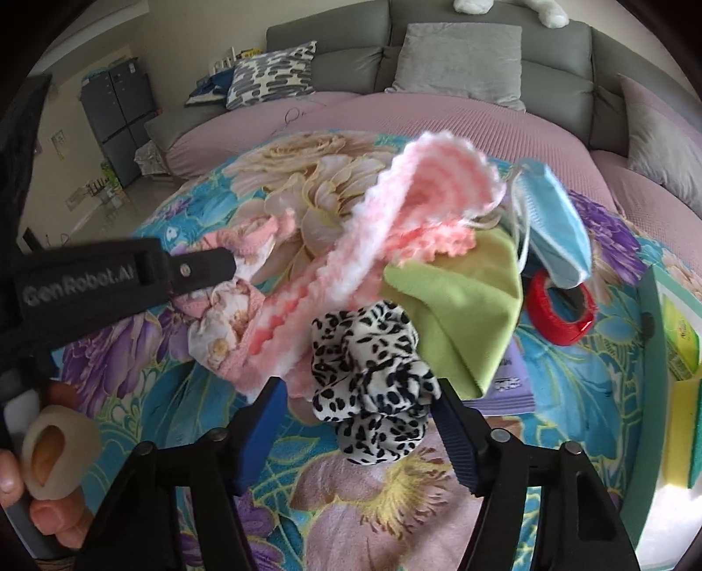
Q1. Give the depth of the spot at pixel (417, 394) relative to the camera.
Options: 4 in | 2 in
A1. 4 in

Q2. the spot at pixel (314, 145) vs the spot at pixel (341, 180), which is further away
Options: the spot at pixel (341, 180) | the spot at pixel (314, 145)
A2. the spot at pixel (314, 145)

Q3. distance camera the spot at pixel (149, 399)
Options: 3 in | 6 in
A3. 6 in

